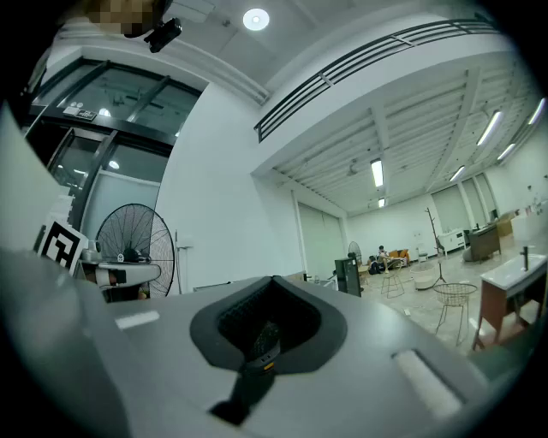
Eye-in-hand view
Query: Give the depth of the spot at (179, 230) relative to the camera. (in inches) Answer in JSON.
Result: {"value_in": 43.7}
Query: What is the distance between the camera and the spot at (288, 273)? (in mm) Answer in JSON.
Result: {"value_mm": 2017}
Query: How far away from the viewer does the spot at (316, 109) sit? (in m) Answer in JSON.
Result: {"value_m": 1.233}
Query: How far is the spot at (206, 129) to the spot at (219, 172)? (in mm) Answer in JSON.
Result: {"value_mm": 777}
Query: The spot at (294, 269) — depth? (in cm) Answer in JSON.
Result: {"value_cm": 214.3}
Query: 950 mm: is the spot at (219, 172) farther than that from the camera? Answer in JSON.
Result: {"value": true}
